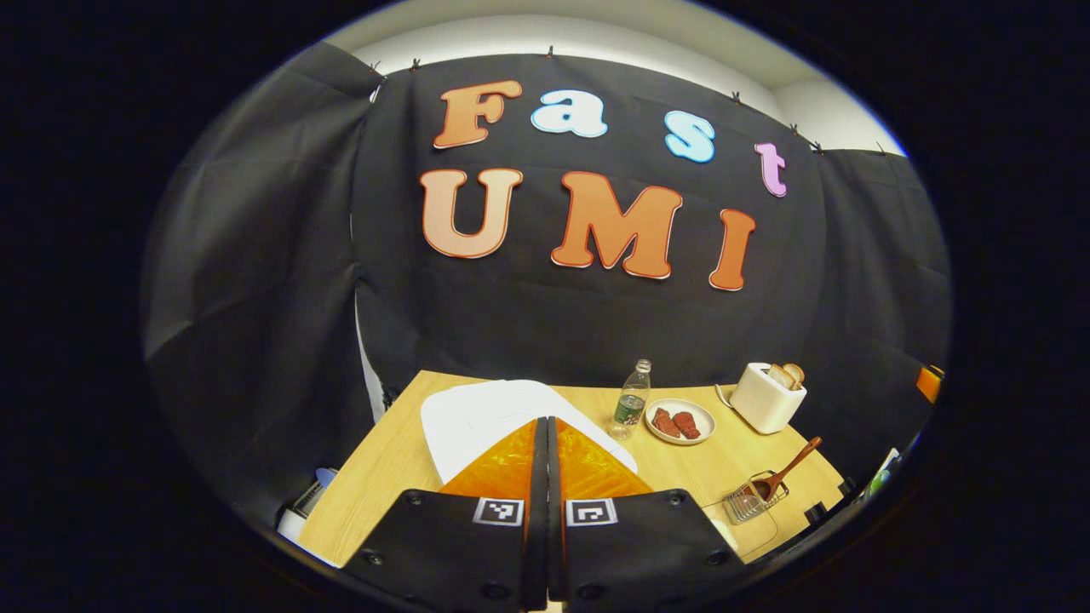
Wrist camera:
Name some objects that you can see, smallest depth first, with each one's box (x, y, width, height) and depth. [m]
- clear plastic bottle: [609, 359, 42, 81]; 0.514 m
- white plate: [645, 398, 70, 47]; 0.573 m
- blue letter: [664, 111, 51, 52]; 0.618 m
- blue letter: [531, 89, 77, 49]; 0.625 m
- orange letter: [708, 209, 48, 82]; 0.698 m
- orange letter: [551, 172, 131, 107]; 0.710 m
- orange letter: [420, 169, 103, 90]; 0.718 m

